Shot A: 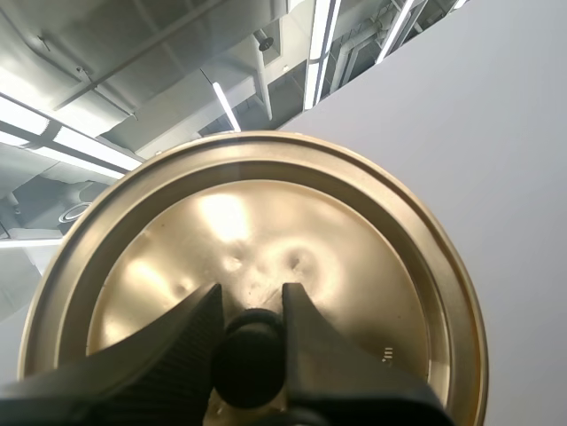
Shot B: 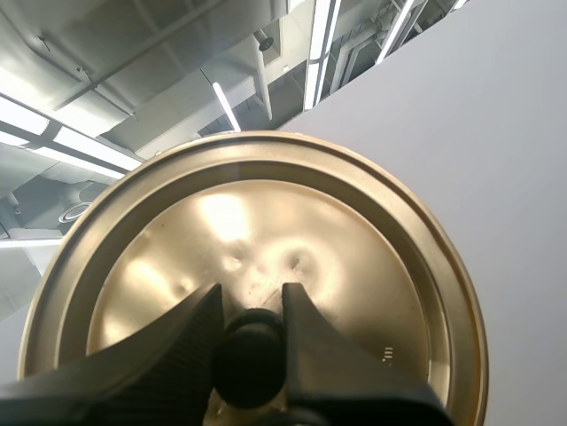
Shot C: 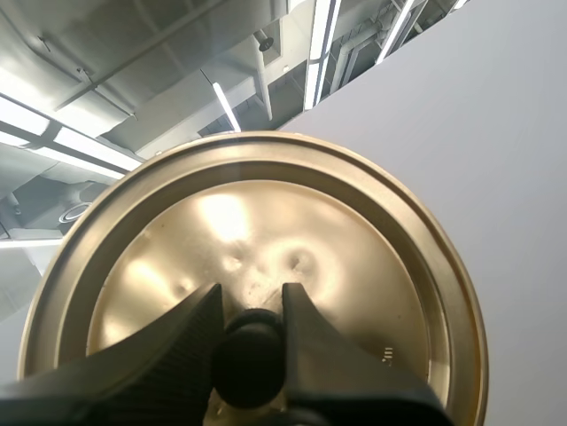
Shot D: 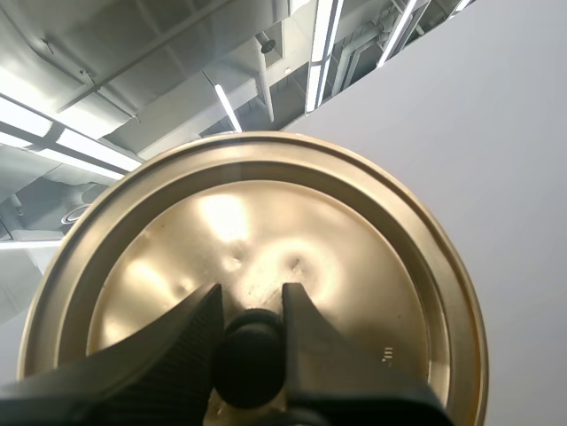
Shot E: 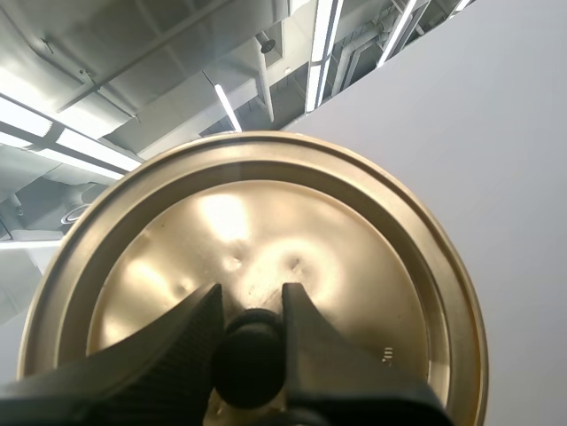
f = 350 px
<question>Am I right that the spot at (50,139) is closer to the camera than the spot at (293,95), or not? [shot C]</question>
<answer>Yes.</answer>
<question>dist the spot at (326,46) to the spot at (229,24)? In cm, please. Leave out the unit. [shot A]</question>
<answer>9.3</answer>
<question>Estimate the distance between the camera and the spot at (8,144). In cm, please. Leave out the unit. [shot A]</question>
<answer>23.5</answer>
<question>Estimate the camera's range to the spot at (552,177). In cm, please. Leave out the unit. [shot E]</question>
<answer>19.7</answer>
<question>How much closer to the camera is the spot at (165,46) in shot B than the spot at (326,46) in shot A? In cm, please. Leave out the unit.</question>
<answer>5.7</answer>
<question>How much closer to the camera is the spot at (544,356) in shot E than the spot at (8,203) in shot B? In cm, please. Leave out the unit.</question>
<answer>10.5</answer>
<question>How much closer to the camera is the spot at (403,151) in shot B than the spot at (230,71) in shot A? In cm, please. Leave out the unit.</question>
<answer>9.7</answer>
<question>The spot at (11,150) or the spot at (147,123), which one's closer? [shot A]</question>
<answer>spot at (11,150)</answer>
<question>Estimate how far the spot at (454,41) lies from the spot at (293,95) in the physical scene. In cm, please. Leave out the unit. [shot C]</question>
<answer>18.3</answer>
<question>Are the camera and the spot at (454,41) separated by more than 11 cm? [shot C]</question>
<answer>Yes.</answer>
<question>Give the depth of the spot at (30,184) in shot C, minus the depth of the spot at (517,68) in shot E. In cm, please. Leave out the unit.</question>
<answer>9.5</answer>
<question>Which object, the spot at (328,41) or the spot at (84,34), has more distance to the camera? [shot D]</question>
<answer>spot at (328,41)</answer>
